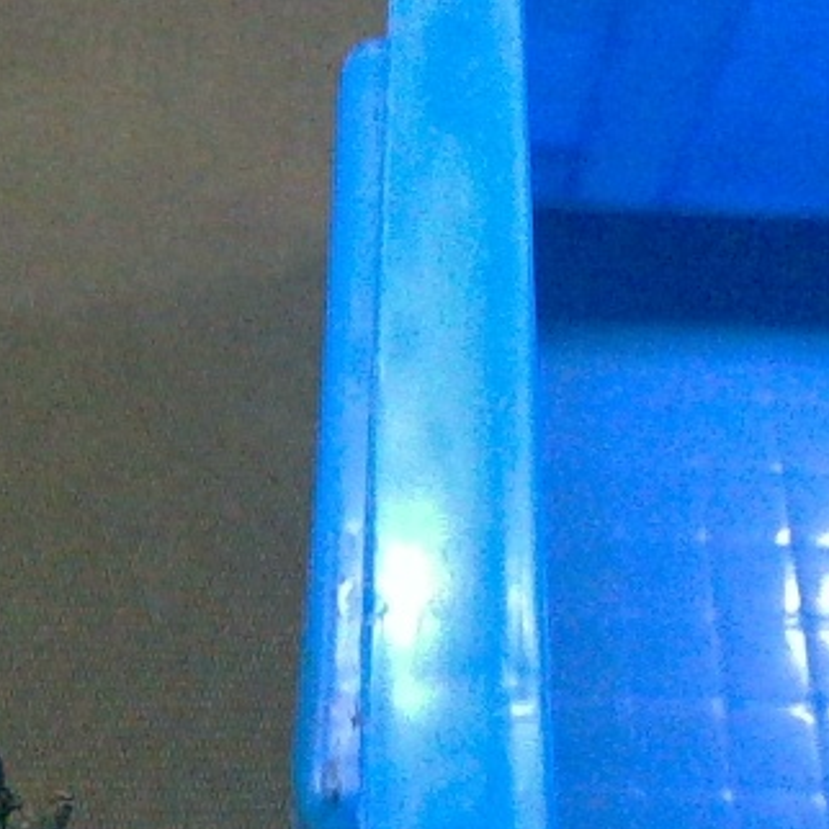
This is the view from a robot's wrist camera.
(1) If we only count the gripper's forward direction, how far is the small blue bin at column 745, row 392 from the fingertips? Reply in plain English.
Solution: Counting only the direction the gripper points, the small blue bin at column 745, row 392 is ahead of the jaw tips by 20 cm.
(2) State whether the small blue bin at column 745, row 392 appears left or right of the gripper. Reply in plain English.
Solution: The lateral correction needed for the small blue bin at column 745, row 392 is to the right.
